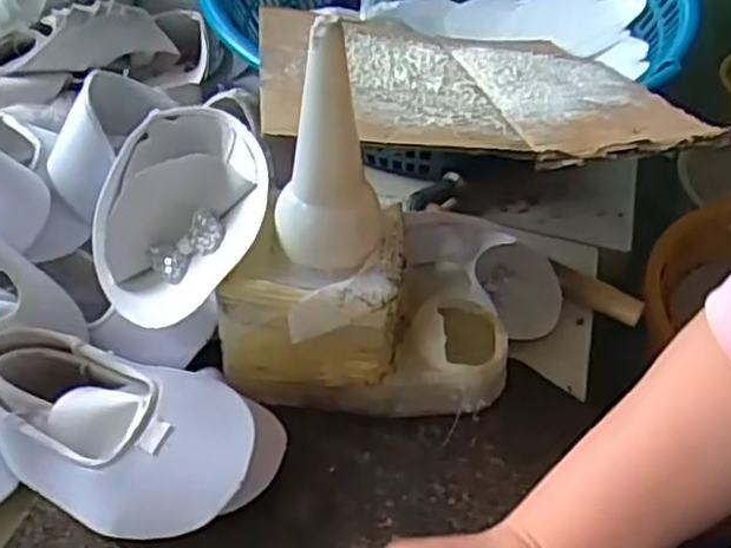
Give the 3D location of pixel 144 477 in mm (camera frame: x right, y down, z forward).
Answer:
(-132, 122, 468)

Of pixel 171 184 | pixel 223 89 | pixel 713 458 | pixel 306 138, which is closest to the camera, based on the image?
pixel 713 458

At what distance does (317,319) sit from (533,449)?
0.608ft

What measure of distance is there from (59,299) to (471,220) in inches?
13.53

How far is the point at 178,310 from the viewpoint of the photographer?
0.506m

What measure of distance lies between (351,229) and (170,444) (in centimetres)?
17.1

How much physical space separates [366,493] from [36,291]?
264 mm

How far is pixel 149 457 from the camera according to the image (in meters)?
0.470

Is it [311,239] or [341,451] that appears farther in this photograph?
[341,451]

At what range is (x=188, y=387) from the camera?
507 millimetres

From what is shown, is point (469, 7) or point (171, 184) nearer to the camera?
point (171, 184)

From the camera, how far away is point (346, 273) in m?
0.501

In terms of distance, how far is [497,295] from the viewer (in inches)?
26.16

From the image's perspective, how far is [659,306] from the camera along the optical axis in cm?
101.8

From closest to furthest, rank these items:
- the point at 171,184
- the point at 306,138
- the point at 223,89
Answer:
the point at 306,138 < the point at 171,184 < the point at 223,89

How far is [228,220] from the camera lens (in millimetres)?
529

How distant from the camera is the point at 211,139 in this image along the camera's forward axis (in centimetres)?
58.8

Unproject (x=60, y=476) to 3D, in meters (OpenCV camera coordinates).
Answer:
(-0.188, 0.125, 0.484)

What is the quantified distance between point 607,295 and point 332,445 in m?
0.280

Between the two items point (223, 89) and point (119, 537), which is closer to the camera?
point (119, 537)

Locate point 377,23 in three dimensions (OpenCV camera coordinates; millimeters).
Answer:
(13, -272, 851)

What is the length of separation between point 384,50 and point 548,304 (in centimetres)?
29.8

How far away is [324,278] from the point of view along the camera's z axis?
497mm
